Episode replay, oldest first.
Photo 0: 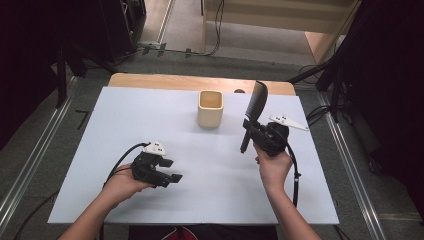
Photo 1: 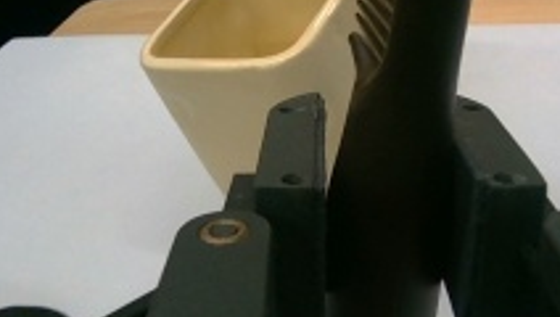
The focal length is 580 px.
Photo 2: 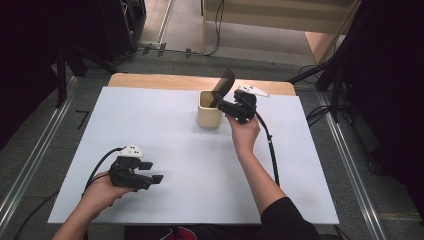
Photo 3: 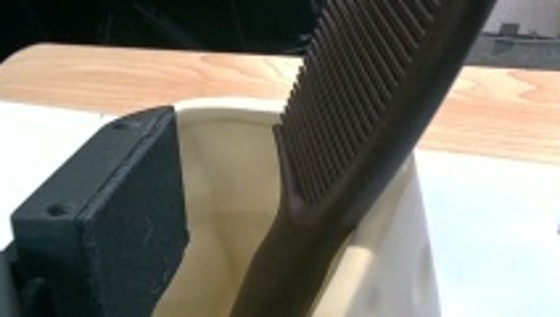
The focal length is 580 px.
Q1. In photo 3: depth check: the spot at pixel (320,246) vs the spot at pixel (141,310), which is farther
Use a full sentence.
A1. Of the spot at pixel (320,246) and the spot at pixel (141,310), the camera is farther from the spot at pixel (320,246).

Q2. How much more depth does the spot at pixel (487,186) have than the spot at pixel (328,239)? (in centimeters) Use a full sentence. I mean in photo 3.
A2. Compared with the spot at pixel (328,239), the spot at pixel (487,186) is farther from the lens by 14.4 cm.

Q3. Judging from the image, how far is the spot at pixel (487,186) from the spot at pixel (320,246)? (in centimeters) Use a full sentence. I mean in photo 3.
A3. As the crow flies, the spot at pixel (487,186) to the spot at pixel (320,246) is 16.8 cm.

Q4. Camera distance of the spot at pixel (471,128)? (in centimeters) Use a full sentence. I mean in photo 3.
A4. The spot at pixel (471,128) appears at a camera distance of 32.1 cm.

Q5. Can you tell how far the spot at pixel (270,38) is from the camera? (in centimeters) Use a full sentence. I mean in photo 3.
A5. Looking through the camera, the spot at pixel (270,38) is about 149.4 cm away.

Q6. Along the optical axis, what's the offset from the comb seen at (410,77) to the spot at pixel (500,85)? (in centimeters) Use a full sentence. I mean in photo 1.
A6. Behind the comb seen at (410,77), at a greater camera distance, sits the spot at pixel (500,85), by 23.6 cm.

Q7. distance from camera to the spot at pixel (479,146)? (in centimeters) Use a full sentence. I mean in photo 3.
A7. The camera depth at the spot at pixel (479,146) is 30.9 cm.

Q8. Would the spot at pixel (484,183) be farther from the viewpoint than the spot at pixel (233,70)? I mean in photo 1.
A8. no

